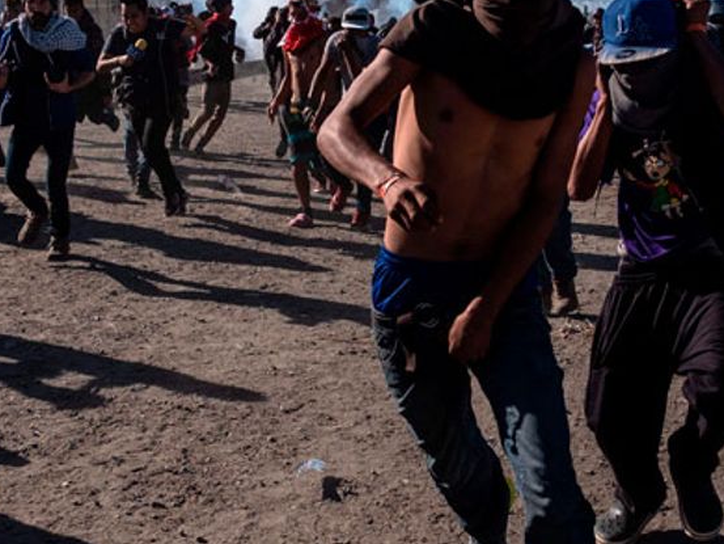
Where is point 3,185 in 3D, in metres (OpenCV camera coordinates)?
(-3.84, -0.92, 12.58)

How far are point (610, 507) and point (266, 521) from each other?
1290 millimetres

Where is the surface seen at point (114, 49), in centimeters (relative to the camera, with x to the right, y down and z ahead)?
(-239, -215, 1140)

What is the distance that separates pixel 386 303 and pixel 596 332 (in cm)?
110

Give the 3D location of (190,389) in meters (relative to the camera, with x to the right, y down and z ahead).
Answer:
(-0.88, 0.60, 6.02)

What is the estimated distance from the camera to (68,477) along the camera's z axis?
478cm

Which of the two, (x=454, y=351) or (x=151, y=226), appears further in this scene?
(x=151, y=226)

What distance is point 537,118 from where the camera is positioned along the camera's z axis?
2.96m

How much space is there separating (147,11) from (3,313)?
14.2 ft

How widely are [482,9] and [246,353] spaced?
406cm

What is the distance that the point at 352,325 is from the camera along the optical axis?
24.3 ft

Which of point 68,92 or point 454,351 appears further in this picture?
point 68,92

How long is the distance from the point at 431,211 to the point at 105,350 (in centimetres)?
447

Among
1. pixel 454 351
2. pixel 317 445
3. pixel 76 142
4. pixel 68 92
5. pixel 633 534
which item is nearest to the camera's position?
pixel 454 351

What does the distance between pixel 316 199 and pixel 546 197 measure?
10121 millimetres

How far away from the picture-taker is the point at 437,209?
2.60 metres

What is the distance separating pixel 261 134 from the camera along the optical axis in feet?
63.9

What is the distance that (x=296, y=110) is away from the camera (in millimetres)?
10814

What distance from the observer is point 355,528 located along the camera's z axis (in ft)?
14.2

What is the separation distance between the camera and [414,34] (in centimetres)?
287

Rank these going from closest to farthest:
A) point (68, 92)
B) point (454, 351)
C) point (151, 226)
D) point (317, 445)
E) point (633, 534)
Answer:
point (454, 351) < point (633, 534) < point (317, 445) < point (68, 92) < point (151, 226)

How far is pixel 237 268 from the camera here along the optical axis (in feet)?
29.6

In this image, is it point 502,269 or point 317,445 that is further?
point 317,445
